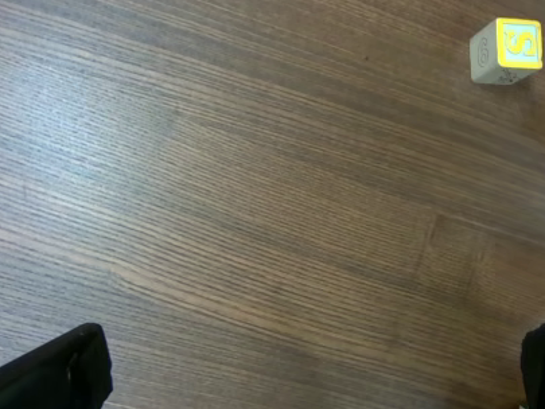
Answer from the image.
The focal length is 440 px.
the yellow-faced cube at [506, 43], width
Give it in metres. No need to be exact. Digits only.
0.04
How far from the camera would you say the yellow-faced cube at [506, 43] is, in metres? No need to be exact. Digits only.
0.25
